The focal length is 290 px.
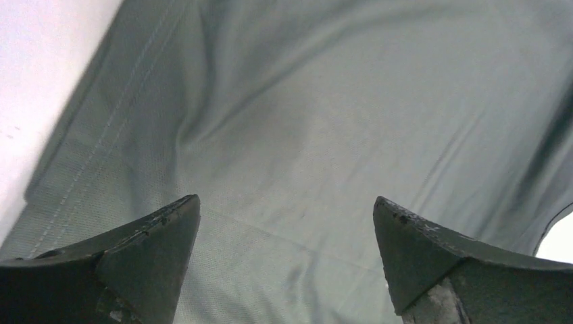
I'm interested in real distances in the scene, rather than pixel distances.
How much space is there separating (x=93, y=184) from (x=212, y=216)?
7.0 cm

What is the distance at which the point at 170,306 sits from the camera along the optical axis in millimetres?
114

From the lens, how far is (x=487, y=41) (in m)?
0.243

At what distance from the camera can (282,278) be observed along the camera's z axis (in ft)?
0.774

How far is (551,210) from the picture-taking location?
1.301 ft

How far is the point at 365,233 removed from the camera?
259mm

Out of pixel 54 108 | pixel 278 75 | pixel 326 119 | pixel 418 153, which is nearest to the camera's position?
pixel 54 108

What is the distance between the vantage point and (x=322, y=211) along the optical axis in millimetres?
230

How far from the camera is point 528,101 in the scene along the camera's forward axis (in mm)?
294

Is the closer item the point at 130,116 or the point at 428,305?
the point at 428,305

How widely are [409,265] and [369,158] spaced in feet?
0.449

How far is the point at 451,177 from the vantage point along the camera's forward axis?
0.283 meters

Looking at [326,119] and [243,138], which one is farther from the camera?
[326,119]

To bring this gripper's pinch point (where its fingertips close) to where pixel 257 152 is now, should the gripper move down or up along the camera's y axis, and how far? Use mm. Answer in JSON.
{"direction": "up", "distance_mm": 27}

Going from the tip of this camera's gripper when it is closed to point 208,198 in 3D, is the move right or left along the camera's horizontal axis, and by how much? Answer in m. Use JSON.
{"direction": "left", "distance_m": 0.049}

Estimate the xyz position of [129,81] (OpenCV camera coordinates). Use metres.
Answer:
(-0.082, -0.043, 0.149)

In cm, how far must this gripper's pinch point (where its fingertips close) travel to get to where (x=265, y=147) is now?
5.4

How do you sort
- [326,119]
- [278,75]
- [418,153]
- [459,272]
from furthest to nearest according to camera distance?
[418,153] > [326,119] > [278,75] > [459,272]

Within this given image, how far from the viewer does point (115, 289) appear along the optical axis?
0.078 meters

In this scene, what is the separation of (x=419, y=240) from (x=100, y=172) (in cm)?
16.0

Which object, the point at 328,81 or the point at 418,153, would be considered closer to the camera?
the point at 328,81

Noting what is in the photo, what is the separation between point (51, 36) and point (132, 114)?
1.83 inches

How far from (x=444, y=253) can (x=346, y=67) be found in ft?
0.489

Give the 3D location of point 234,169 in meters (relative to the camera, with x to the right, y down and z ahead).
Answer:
(-0.034, 0.003, 0.189)

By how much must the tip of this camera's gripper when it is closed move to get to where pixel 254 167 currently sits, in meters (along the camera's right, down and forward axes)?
(-0.020, -0.017, 0.044)

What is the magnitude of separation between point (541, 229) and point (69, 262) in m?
0.536

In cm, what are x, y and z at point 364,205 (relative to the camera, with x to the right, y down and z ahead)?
(6.5, 3.4, 24.7)
